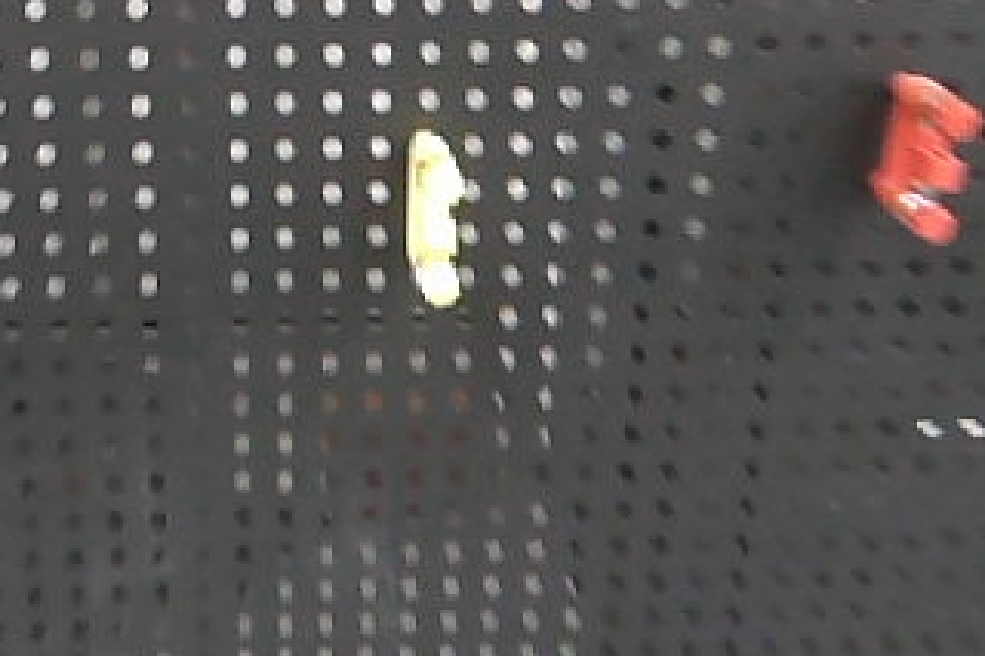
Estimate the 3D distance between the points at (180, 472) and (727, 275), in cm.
21.1
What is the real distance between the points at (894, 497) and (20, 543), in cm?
33.6
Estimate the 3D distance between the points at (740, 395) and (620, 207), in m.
0.09
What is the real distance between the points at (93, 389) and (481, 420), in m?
0.14
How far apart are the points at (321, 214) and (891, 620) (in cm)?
28.8
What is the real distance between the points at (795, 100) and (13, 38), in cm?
26.4
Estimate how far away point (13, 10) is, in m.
0.48
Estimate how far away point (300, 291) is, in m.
0.54
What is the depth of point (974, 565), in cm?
59.8
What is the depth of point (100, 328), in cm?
53.7
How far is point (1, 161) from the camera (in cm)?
50.6
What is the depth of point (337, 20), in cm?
49.3
